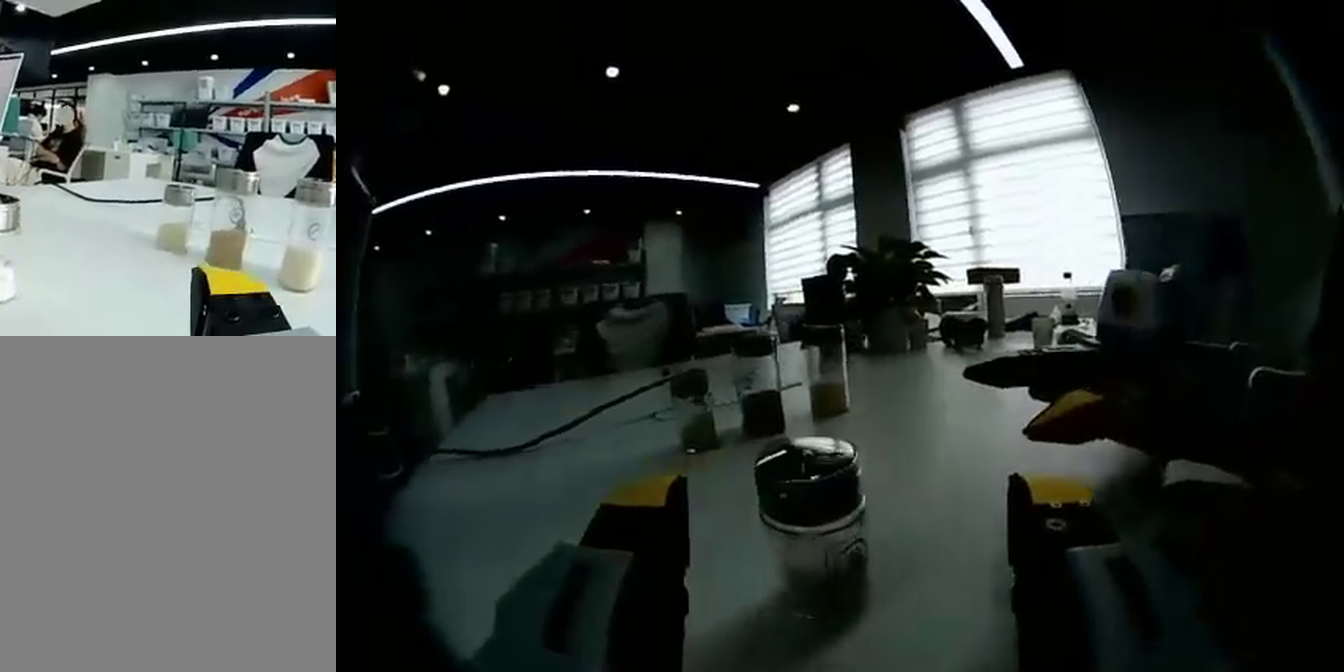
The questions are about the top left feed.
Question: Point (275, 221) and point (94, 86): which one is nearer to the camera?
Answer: Point (275, 221) is nearer.

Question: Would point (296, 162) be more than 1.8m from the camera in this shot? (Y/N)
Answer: N

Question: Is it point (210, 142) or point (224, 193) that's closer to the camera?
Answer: Point (224, 193) sits closer.

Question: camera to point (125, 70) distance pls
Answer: The camera is 5.79m from point (125, 70).

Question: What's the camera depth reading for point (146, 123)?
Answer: It's roughly 5.68m from the lens.

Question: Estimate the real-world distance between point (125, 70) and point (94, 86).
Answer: 0.72m or so.

